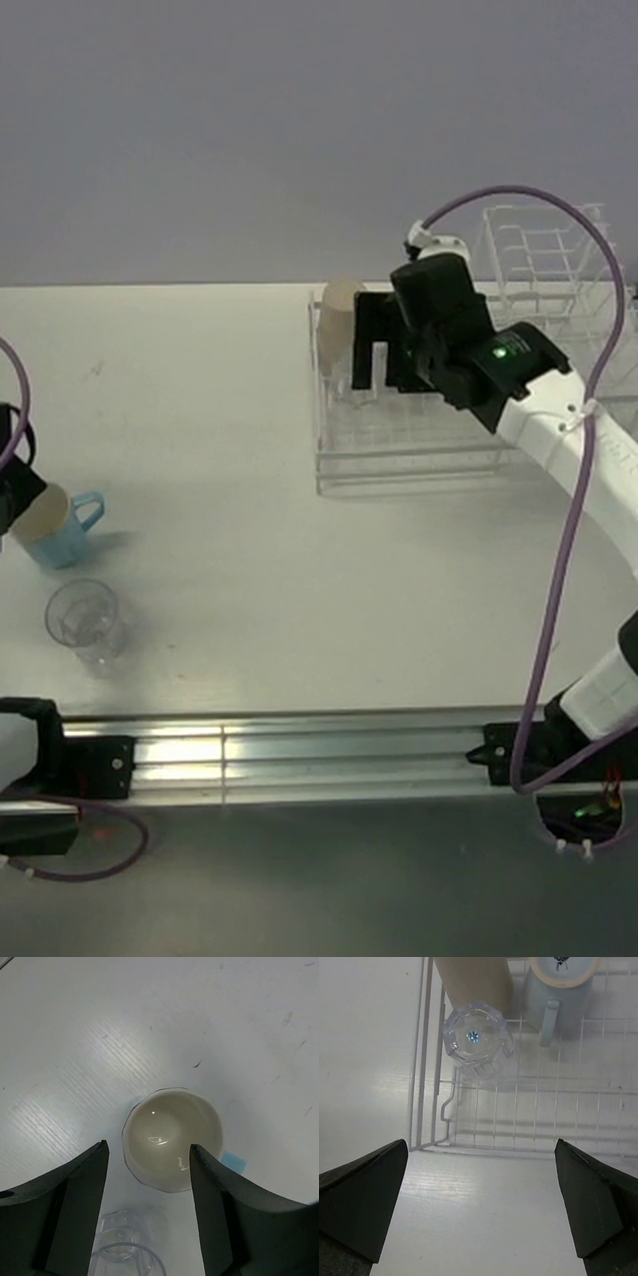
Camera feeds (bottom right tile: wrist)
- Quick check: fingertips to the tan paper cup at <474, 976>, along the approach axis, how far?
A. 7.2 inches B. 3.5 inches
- A
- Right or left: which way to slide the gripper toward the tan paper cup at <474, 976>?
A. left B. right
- A
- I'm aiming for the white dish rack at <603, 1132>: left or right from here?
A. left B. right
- B
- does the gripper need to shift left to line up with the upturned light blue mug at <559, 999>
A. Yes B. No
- B
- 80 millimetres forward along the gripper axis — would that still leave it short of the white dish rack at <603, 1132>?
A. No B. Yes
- B
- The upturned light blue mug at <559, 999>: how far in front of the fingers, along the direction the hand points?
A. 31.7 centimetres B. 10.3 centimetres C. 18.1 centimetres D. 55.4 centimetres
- C
